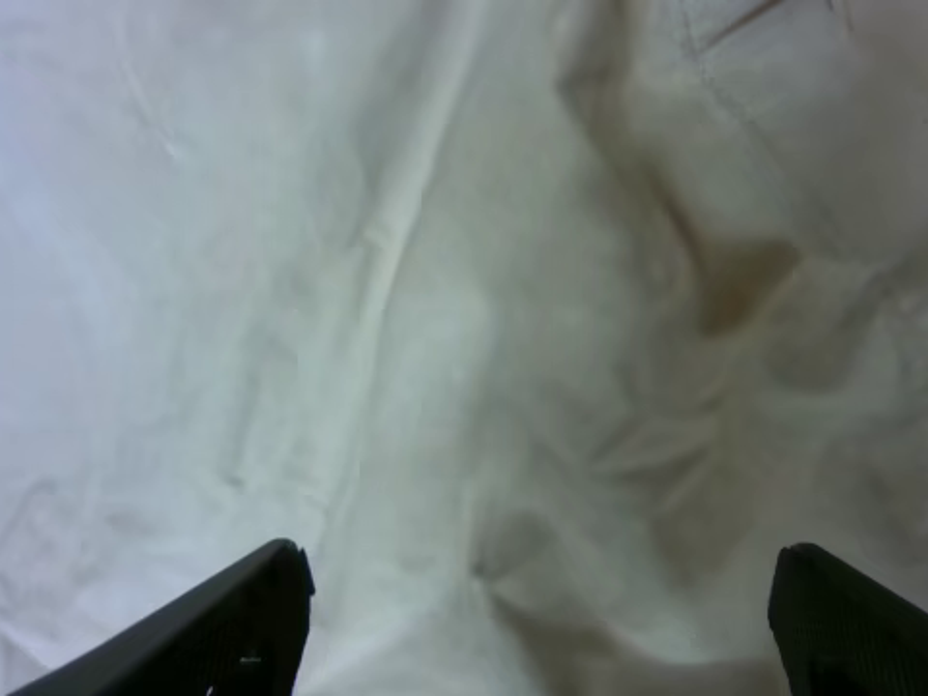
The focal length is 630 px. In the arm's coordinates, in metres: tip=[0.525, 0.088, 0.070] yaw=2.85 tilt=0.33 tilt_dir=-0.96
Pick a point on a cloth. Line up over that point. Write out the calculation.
Cloth: at (548, 300)
Where the gripper would land: (612, 418)
Offset right in the image ≈ -0.017 m
Offset up in the image ≈ 0.030 m
Image right, in the arm's axes = (cos(yaw), sin(yaw)) = (cos(2.85), sin(2.85)) = (-0.958, 0.287)
Image up, in the arm's axes = (-sin(yaw), cos(yaw)) = (-0.287, -0.958)
Move = offset right × image right + offset up × image up = -0.017 × (-0.958, 0.287) + 0.030 × (-0.287, -0.958) = (0.008, -0.034) m
New position = tip + move = (0.525, 0.088) + (0.008, -0.034) = (0.533, 0.054) m
Length of the move = √(0.008² + (-0.034)²) = 0.035 m
Already lined up (within 0.02 m)? 0.035 ≥ 0.02, so no
